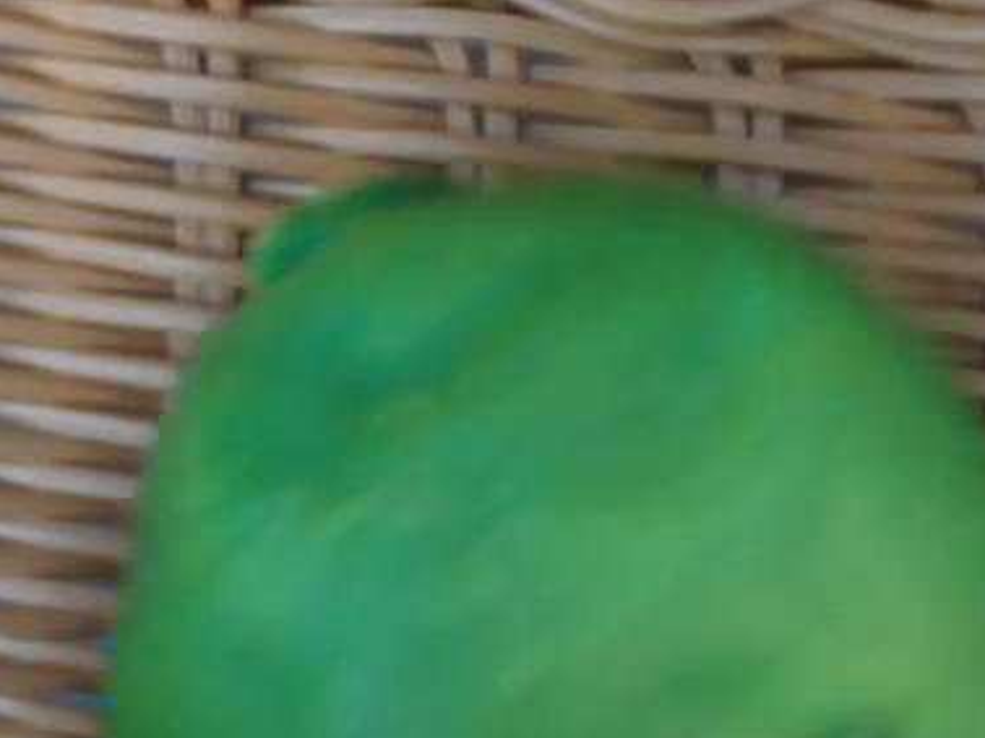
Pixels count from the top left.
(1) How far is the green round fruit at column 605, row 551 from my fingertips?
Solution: 1.2 inches.
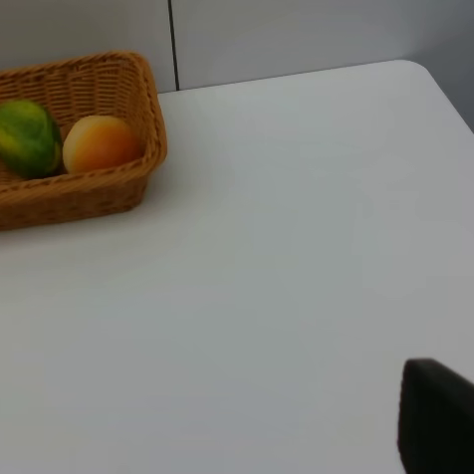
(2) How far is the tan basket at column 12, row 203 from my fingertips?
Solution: 15.9 inches.
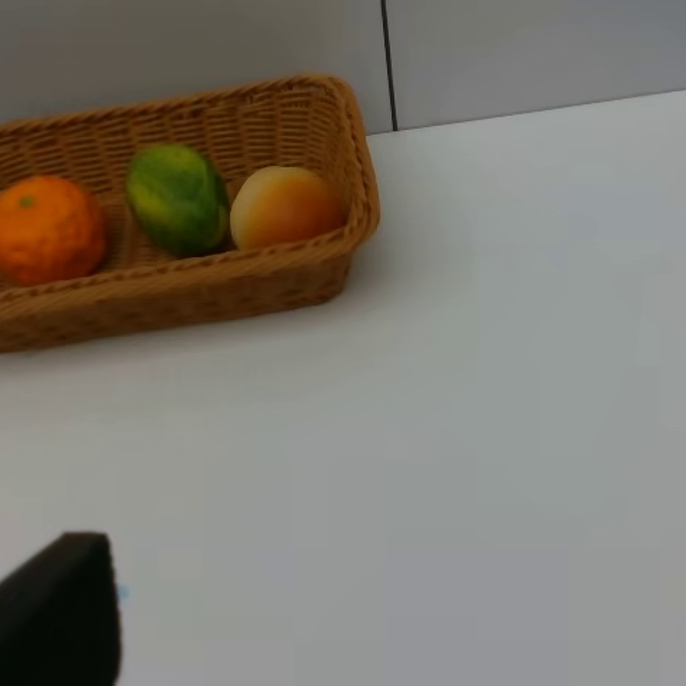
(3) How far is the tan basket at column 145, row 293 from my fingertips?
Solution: 16.0 inches.
